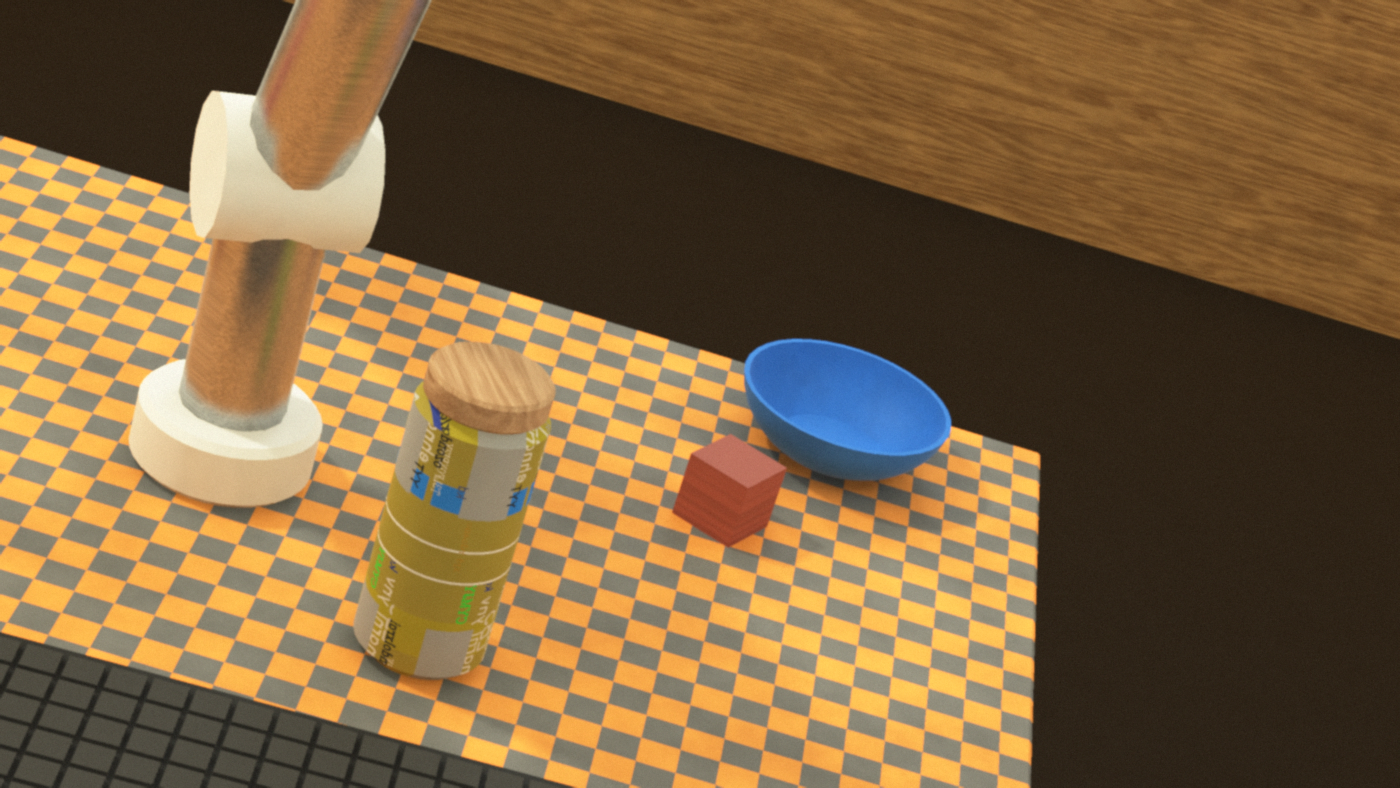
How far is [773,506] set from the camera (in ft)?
5.23

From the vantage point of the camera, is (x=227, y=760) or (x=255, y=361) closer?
(x=227, y=760)

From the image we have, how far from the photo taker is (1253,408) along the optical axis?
403.9cm

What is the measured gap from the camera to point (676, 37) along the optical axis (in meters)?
4.29

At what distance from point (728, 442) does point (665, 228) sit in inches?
96.12

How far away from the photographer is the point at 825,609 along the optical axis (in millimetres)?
1544

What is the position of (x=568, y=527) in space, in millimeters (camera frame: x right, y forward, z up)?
(-68, 1544, -69)

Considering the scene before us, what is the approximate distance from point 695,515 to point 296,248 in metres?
0.28

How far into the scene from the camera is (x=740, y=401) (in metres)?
1.72

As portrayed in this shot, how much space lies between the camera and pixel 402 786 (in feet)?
4.23

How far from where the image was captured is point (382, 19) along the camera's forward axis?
130.3 cm

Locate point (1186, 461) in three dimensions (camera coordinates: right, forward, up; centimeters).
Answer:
(62.8, 384.6, -8.7)

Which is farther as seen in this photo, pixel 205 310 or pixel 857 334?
pixel 857 334

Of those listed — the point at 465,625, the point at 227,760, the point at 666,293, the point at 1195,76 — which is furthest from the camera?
the point at 1195,76

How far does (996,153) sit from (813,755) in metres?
2.96

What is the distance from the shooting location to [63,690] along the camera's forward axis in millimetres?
1283

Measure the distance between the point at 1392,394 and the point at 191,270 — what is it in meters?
2.83

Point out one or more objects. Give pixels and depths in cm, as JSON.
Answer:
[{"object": "block", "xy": [729, 490], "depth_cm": 156.0}]
